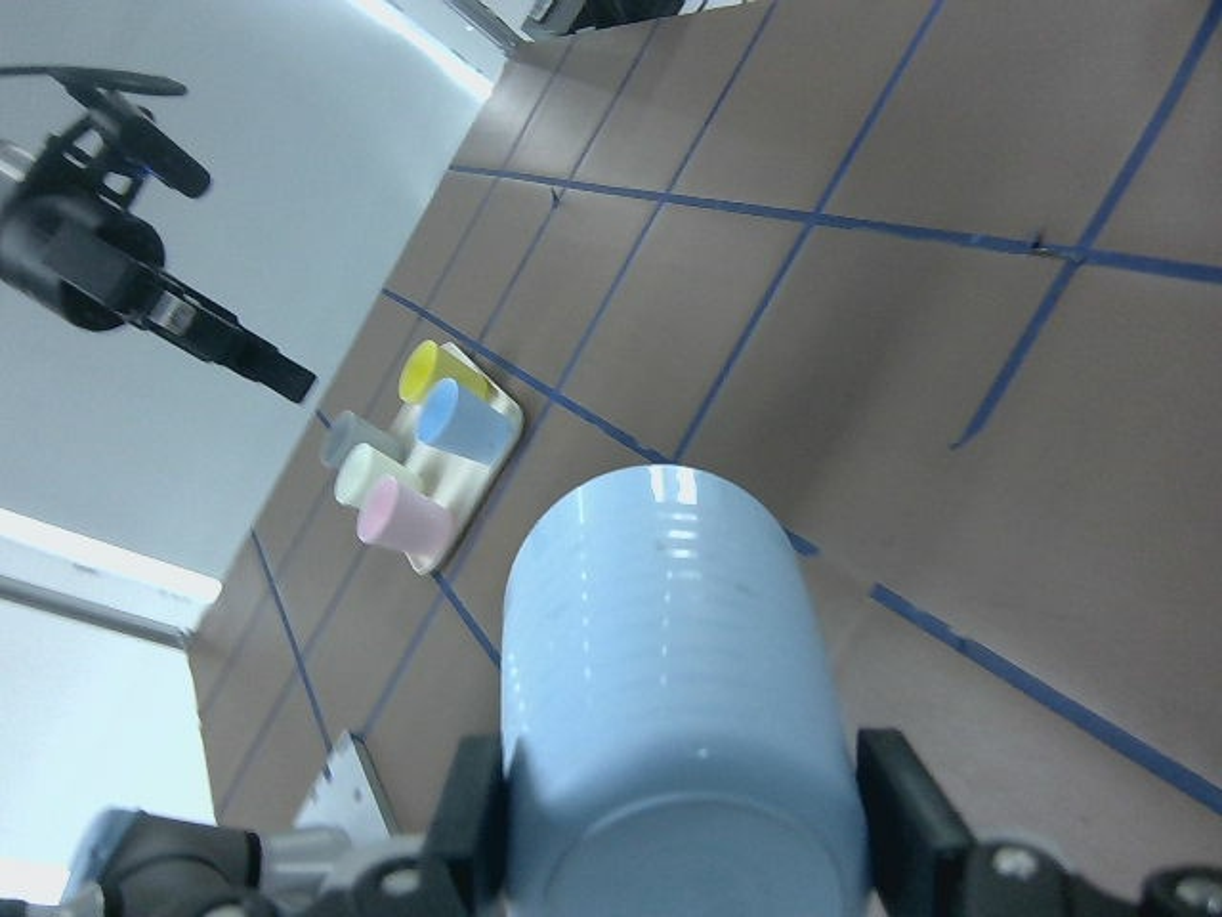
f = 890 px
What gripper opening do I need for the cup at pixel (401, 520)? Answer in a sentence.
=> The cup at pixel (401, 520) has a width of 6.3 centimetres.
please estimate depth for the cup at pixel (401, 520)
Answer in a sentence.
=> Along the camera's viewing axis, the cup at pixel (401, 520) is 94.2 centimetres out.
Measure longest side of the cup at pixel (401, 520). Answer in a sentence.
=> The actual length of the cup at pixel (401, 520) is close to 10.3 centimetres.
